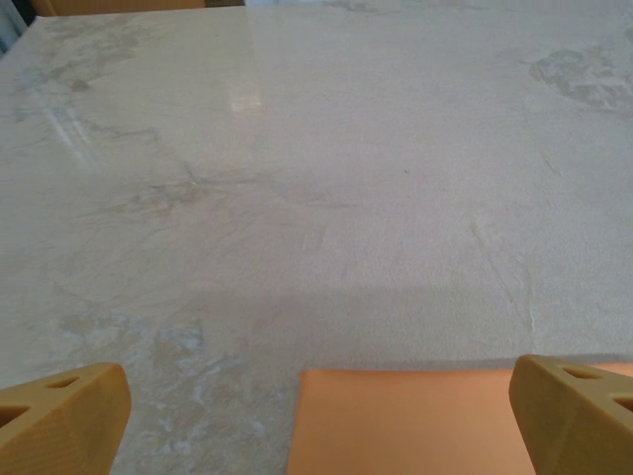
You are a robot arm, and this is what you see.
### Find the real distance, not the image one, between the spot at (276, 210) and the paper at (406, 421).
approximately 127mm

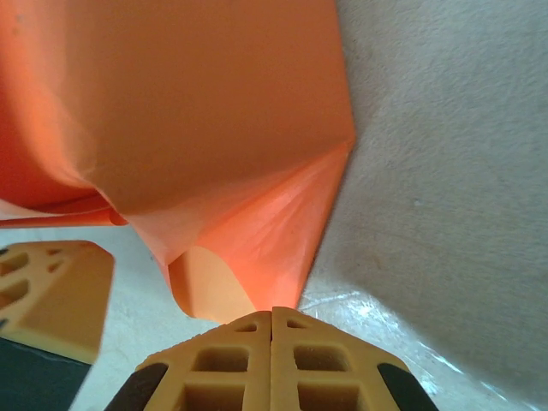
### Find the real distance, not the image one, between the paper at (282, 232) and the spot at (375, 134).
approximately 42mm

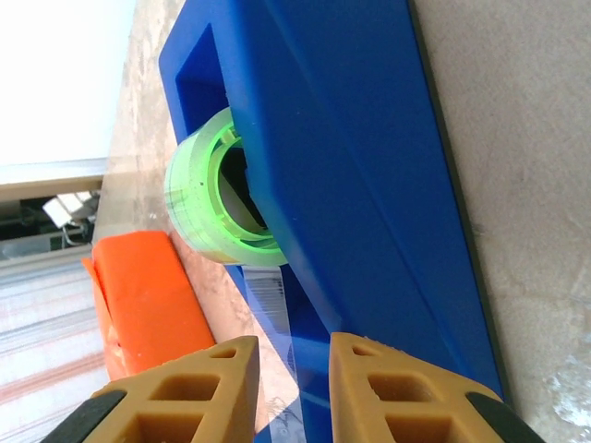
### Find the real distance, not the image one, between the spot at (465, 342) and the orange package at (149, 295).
approximately 272mm

